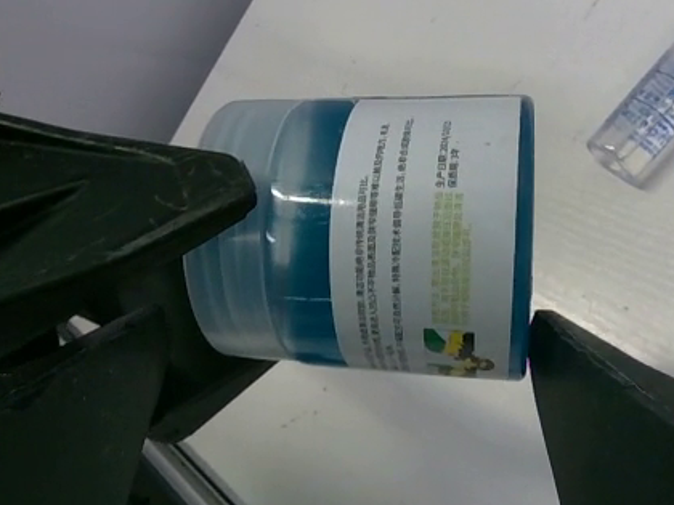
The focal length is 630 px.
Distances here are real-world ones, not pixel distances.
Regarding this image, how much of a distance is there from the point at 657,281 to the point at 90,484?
0.917 ft

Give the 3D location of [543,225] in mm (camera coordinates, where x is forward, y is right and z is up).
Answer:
(347, 115, 15)

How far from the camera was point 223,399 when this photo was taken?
191 mm

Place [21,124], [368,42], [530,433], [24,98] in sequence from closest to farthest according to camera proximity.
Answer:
[21,124]
[530,433]
[368,42]
[24,98]

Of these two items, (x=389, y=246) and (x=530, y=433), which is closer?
(x=389, y=246)

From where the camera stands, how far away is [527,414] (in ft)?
1.050

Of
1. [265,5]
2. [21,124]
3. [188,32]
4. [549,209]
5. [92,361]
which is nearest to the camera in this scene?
[92,361]

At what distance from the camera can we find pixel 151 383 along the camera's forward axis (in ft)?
0.471

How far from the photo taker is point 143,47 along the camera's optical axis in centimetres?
56.4

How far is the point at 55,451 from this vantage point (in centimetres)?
10.2

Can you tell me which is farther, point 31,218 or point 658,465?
point 31,218

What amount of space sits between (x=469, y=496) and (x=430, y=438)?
0.120ft

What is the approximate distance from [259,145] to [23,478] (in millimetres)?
73

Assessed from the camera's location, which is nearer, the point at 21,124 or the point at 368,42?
the point at 21,124

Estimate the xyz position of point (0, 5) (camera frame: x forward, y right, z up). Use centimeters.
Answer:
(47.8, -25.2, 18.5)

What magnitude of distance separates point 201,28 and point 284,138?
0.512m

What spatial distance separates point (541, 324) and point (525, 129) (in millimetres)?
45

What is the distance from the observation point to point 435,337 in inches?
4.85

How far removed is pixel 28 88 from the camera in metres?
0.514

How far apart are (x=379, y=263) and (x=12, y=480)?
6.8cm

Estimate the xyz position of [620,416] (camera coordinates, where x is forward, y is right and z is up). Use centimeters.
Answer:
(9.4, 4.3, -2.5)

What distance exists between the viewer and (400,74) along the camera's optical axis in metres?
0.439

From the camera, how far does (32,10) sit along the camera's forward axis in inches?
19.48
